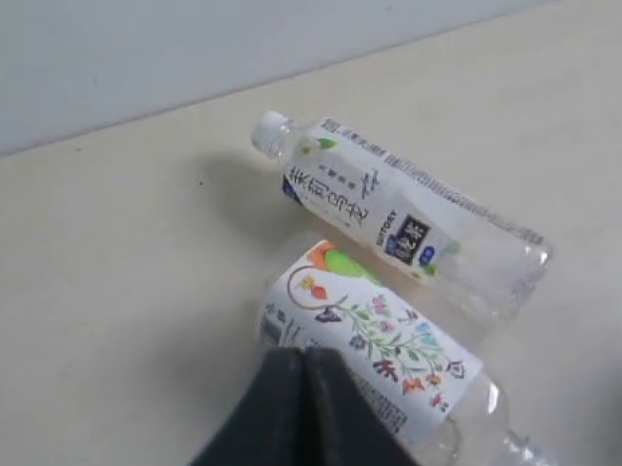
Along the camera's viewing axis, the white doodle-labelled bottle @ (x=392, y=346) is 34.2 cm out.
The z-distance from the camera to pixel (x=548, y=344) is 42.6 cm.
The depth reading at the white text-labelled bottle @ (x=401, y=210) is 40.1 cm.
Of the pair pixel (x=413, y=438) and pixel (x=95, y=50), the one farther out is pixel (x=95, y=50).
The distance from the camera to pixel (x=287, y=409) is 9.3 cm.
